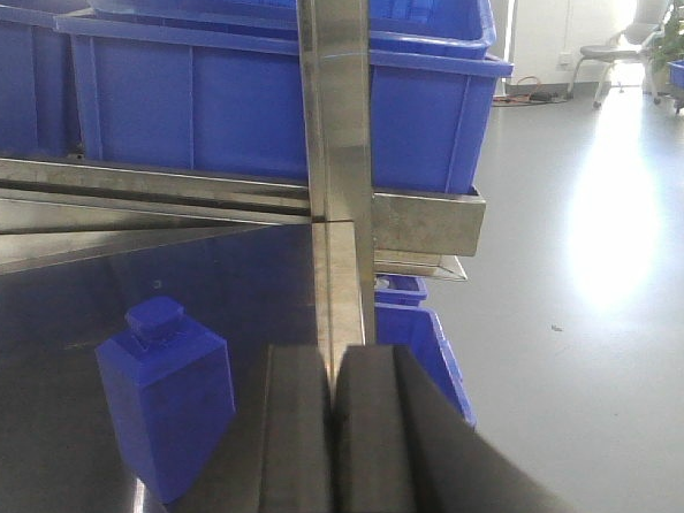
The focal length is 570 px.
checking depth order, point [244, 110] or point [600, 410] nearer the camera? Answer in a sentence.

Point [244, 110] is closest.

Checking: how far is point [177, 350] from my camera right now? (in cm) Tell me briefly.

27.4 cm, roughly.

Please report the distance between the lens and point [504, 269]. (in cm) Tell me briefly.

Estimated at 214.5 cm.

